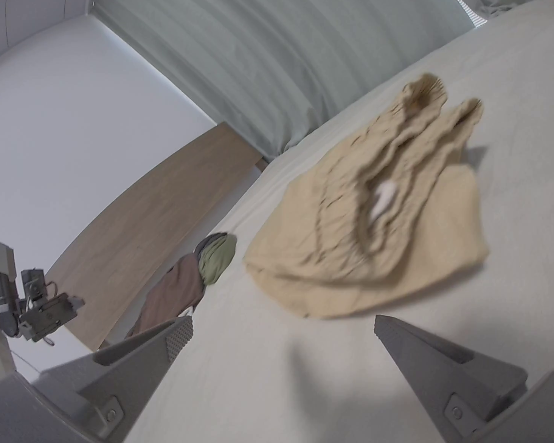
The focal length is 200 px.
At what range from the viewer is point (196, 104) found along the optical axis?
1262 millimetres

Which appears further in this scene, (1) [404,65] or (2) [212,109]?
(2) [212,109]

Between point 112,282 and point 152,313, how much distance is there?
526 millimetres

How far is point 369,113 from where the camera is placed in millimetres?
441

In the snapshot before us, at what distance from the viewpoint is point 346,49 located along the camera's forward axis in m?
0.706

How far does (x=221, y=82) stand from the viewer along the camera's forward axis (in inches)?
42.74

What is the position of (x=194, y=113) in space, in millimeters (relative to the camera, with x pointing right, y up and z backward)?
(-609, 793, -1274)

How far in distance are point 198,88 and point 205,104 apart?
0.126 m

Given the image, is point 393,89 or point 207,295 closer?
point 207,295

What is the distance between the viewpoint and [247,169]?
128.1 cm

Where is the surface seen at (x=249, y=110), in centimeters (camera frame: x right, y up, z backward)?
(-18.2, 72.8, -117.5)

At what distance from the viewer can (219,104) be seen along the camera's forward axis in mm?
1214

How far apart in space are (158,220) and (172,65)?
1128 mm

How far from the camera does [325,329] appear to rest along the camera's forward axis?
12.1 centimetres

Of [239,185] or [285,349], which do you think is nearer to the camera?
[285,349]

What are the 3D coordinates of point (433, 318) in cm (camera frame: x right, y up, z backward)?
(7.5, -4.7, -7.2)

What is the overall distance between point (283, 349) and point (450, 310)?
0.380ft

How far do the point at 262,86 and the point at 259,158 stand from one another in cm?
48.7

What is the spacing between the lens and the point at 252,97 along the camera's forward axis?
1103 millimetres

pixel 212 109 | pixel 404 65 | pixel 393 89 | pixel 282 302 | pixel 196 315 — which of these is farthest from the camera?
pixel 212 109

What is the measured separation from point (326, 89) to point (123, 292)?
1.398 m

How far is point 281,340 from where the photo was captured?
5.59 inches

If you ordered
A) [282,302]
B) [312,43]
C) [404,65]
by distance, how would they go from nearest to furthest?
1. [282,302]
2. [404,65]
3. [312,43]
